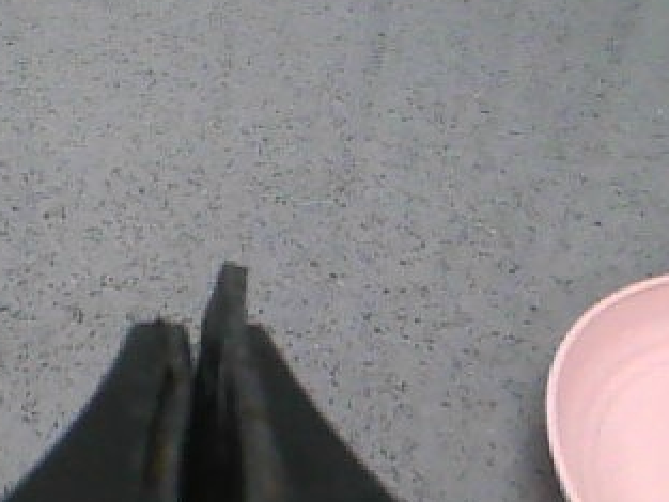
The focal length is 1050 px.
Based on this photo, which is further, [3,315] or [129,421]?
[3,315]

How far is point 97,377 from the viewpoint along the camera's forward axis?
0.370 m

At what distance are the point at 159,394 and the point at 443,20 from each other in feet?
1.791

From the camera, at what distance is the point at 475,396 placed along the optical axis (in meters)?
0.389

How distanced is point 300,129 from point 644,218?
0.160m

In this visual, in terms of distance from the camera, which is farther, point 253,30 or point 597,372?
point 253,30

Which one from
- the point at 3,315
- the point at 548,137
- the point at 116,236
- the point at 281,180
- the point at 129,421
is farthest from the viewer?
the point at 548,137

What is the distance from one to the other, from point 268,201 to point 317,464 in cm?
37.5

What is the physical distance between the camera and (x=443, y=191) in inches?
19.11

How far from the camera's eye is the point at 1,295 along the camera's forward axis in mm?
393

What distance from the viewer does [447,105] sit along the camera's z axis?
54.5 cm

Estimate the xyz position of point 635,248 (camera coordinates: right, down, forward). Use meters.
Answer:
(0.127, -0.002, 0.470)

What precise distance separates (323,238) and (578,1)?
30.3 cm

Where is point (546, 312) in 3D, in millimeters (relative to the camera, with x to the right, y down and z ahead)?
(82, 24, 429)

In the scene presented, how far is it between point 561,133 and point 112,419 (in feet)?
1.530

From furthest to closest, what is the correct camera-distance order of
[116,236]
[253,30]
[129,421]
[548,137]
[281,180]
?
[253,30] → [548,137] → [281,180] → [116,236] → [129,421]

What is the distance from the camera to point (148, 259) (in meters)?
0.421

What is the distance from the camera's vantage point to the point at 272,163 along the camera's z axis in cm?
48.4

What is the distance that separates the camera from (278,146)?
496mm

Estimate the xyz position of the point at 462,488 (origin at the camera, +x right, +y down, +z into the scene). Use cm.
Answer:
(4.1, 7.6, 35.7)

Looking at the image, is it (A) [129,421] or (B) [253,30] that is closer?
(A) [129,421]

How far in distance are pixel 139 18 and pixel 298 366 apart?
0.275 metres

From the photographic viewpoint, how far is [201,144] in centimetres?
48.9
